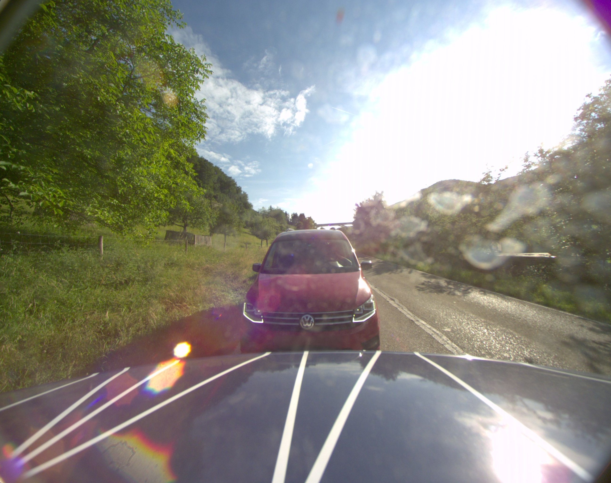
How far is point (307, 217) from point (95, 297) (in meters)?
63.8

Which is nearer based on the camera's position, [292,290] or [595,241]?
[292,290]

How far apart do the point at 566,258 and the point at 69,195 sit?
13.8 metres

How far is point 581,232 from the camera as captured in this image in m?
5.23

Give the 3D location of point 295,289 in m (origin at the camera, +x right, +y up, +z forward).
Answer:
(-0.15, -0.61, 2.89)

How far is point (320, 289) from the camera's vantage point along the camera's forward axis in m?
2.82

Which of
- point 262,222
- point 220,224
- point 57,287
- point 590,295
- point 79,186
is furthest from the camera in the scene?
point 262,222

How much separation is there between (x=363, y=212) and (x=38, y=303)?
30.8m

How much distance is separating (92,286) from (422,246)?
1683 centimetres

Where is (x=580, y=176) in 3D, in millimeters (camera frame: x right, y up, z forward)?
(6470, 1575, 5068)

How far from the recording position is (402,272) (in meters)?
10.5

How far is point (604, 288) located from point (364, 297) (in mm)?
6762

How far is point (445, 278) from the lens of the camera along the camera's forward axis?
8.41m

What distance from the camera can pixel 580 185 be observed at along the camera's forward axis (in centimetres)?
505

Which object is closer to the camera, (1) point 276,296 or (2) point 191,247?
(1) point 276,296

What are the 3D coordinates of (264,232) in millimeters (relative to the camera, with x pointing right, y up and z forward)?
(-6306, 1732, 32288)

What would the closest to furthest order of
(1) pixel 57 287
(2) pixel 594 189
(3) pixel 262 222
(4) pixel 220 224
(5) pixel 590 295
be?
(1) pixel 57 287 < (2) pixel 594 189 < (5) pixel 590 295 < (4) pixel 220 224 < (3) pixel 262 222

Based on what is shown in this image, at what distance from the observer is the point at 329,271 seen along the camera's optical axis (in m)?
3.61

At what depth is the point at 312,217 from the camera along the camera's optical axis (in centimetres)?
6742

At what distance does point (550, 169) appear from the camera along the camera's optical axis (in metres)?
7.56

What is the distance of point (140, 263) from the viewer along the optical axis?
7.06m

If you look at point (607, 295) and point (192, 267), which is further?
point (192, 267)

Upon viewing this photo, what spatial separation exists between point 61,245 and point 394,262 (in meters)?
15.7
